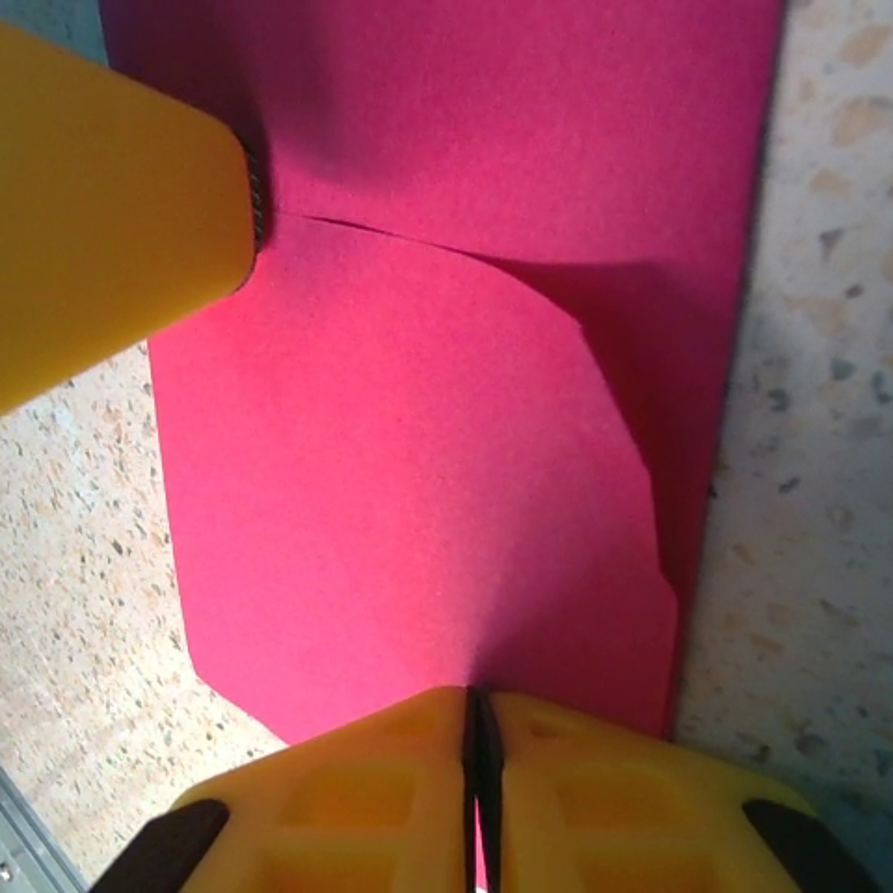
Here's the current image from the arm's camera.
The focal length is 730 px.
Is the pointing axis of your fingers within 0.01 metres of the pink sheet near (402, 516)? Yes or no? no
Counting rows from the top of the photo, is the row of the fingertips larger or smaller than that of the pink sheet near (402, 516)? larger
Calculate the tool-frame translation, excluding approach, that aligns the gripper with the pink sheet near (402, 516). 0.010 metres to the left and 0.025 metres up
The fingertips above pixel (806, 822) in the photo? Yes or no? yes
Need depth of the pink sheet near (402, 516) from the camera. 0.091 metres
